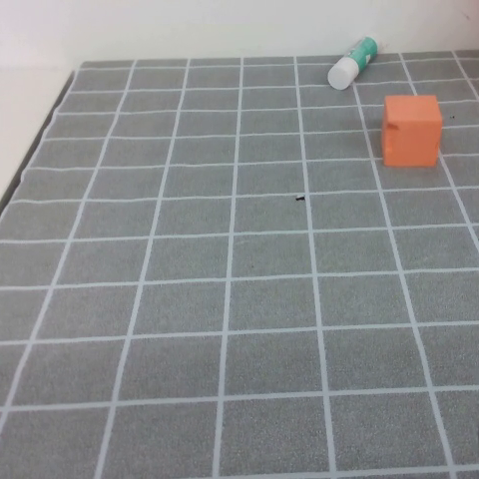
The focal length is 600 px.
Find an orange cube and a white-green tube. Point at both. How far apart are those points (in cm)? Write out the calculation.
Orange cube: pixel (412, 120), depth ≈ 41.1 cm
White-green tube: pixel (352, 64), depth ≈ 53.2 cm
Offset across the image ≈ 8.0 cm
Depth offset = 53.2 - 41.1 = 12.1 cm
Total distance = sqrt(offset across the image^2 + depth offset^2) = sqrt(8.0^2 + 12.1^2) = 14.5 cm
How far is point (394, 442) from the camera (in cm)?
26.4
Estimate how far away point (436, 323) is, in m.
0.317
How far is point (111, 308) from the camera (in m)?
0.331
